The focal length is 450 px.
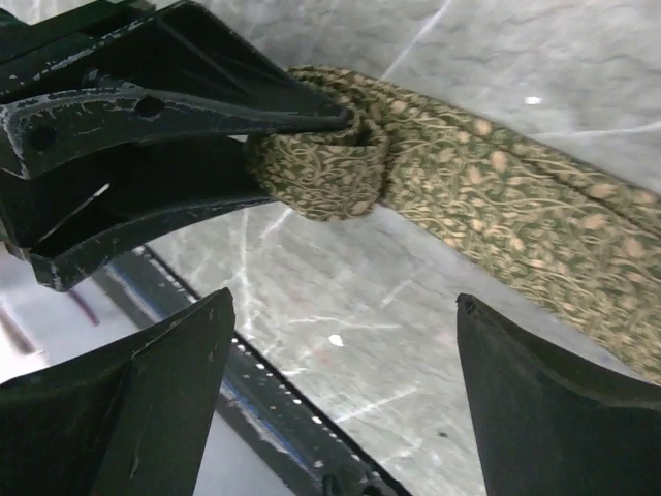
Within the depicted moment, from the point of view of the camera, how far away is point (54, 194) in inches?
6.53

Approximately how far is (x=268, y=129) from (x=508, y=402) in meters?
0.13

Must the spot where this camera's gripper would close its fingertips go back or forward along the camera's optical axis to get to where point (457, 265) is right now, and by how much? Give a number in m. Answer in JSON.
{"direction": "forward", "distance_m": 0.054}

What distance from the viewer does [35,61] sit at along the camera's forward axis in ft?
0.45

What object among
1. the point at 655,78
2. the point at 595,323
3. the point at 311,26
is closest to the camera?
the point at 655,78

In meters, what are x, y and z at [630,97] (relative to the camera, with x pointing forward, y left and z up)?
(0.137, -0.097, 0.049)

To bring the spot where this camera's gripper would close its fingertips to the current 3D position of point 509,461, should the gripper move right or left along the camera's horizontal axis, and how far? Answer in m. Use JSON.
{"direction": "right", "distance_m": 0.034}

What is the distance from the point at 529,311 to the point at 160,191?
6.51 inches

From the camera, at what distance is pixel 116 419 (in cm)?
8.0

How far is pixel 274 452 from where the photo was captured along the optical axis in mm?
389

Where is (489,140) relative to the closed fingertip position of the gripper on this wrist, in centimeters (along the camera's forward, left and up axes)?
(1.9, -5.7, 5.9)

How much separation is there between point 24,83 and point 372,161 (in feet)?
0.39

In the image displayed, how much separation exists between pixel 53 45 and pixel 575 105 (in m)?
0.17

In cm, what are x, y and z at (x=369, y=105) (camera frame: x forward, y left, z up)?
(19.5, -1.7, 6.2)

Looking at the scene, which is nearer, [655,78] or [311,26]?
[655,78]

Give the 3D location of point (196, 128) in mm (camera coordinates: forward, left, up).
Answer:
(163, 48, 43)

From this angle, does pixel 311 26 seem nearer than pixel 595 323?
No

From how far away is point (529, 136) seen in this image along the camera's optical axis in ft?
0.53

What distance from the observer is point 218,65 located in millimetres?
178

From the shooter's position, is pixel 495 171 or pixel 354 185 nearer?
pixel 495 171

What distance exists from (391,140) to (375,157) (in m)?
0.01

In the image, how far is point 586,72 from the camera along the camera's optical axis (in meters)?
0.14

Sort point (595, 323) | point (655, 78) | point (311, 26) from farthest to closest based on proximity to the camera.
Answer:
point (311, 26), point (595, 323), point (655, 78)

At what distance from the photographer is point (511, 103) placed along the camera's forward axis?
0.532 ft

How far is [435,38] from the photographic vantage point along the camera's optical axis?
17.2 cm

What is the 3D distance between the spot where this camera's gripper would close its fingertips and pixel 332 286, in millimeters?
118

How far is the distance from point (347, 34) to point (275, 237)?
13.1 centimetres
